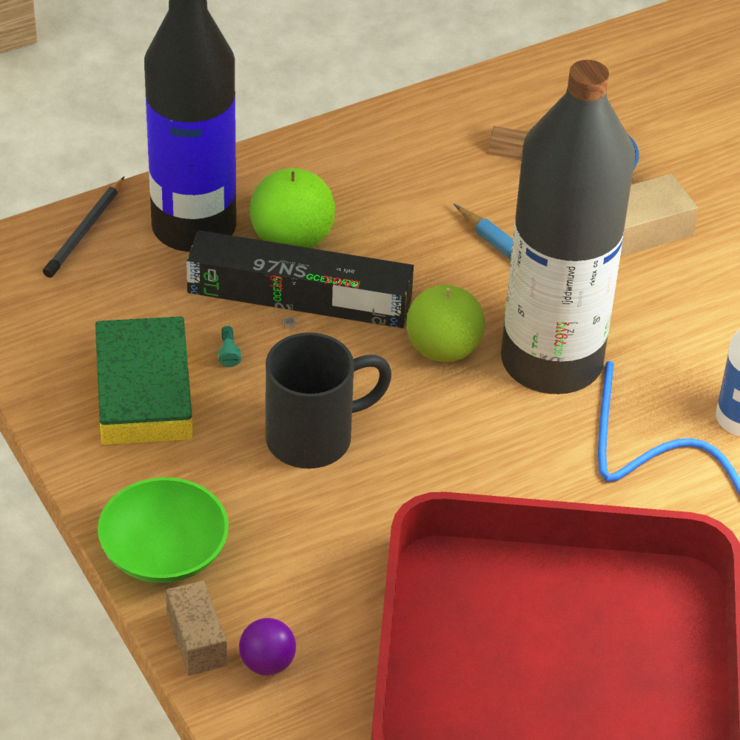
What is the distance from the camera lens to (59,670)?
2.65 m

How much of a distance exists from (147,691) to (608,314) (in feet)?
2.99

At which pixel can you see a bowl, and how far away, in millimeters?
(163,529), 1862 millimeters

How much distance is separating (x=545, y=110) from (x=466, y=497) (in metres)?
0.54

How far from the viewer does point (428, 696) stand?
176.1cm

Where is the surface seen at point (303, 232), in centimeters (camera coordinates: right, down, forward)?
(-5.8, -11.9, 204.9)

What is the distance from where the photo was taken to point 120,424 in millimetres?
1910

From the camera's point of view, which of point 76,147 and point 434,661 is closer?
point 434,661

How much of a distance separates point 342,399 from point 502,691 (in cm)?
27.1

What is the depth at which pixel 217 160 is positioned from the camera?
202.0 centimetres

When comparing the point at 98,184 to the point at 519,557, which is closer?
the point at 519,557

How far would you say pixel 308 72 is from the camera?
3.39 meters

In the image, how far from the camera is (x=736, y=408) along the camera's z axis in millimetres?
1936

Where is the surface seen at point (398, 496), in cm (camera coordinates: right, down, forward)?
(2.3, 10.2, 189.9)

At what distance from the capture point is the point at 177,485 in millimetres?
1867

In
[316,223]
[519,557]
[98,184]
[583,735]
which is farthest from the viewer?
[98,184]

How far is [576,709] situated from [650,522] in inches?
6.64

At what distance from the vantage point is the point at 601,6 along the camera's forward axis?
138.43 inches
